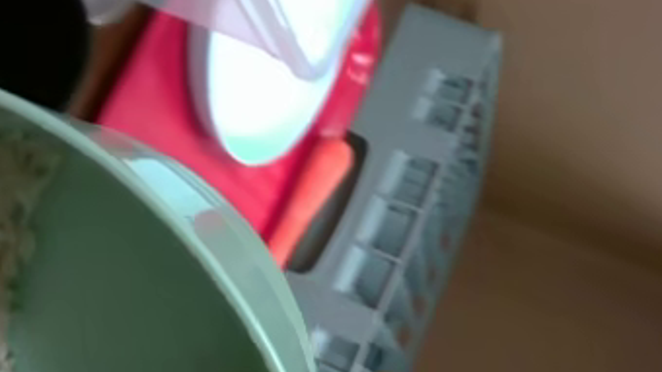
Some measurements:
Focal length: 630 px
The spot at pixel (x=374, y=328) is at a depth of 571 mm.
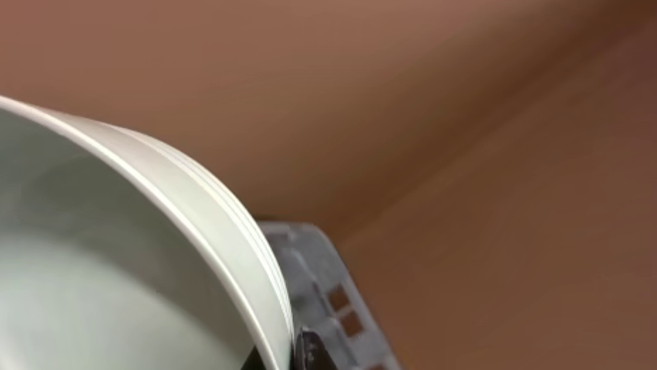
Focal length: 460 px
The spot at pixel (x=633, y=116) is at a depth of 587 mm.
